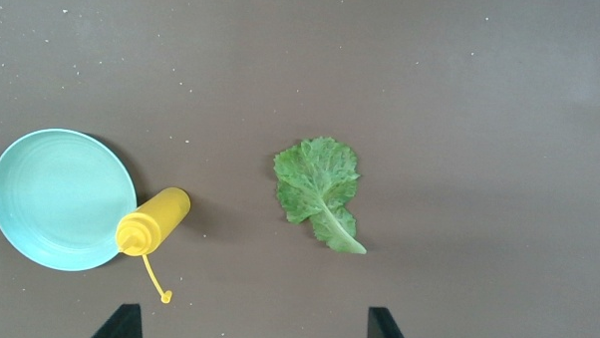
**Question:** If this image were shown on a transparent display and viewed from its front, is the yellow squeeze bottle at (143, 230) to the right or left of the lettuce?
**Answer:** left

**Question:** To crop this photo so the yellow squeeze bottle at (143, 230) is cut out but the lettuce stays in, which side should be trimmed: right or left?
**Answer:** left

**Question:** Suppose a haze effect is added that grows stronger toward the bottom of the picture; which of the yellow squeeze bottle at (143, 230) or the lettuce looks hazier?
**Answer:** the yellow squeeze bottle

